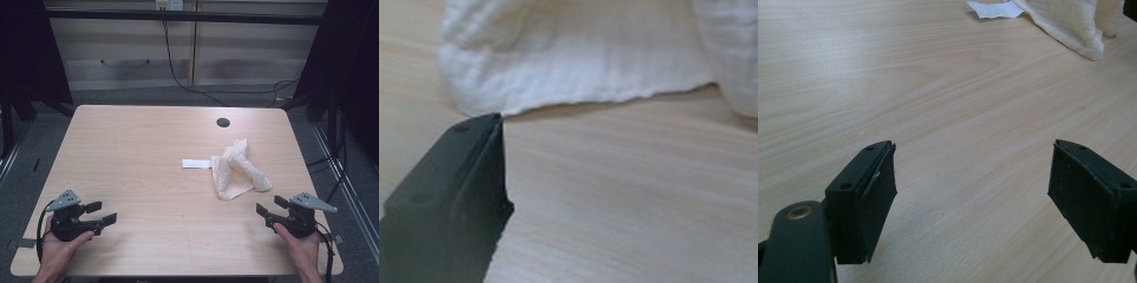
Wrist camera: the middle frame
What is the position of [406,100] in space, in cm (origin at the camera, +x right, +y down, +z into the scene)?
(-7.2, -1.9, 22.0)

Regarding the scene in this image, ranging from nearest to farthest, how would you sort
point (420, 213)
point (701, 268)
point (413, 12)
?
point (420, 213), point (701, 268), point (413, 12)

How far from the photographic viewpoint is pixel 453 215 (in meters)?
0.072

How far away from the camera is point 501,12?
201 millimetres

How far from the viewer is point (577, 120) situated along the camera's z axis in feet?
0.621

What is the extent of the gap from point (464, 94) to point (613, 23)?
0.235 feet

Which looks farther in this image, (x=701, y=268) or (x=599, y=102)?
(x=599, y=102)

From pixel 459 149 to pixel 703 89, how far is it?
126mm

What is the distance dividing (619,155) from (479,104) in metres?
0.066

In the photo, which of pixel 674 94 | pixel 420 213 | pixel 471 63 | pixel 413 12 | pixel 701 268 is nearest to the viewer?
pixel 420 213

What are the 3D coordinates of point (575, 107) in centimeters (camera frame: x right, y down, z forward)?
(0.3, -1.4, 19.5)

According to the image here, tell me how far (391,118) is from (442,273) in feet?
0.511

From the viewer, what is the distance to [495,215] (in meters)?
0.095

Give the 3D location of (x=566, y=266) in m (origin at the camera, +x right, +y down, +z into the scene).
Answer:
(0.000, 0.038, 0.150)

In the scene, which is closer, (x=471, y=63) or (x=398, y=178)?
(x=398, y=178)

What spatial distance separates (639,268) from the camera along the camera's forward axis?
0.144 m

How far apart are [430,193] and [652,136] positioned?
11.6cm

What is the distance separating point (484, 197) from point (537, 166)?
0.093 metres

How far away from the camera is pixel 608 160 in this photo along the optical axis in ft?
0.569

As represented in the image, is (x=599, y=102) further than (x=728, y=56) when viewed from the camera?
Yes

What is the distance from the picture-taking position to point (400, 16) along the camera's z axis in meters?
0.270

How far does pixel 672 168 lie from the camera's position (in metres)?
0.165

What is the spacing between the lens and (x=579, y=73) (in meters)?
0.207
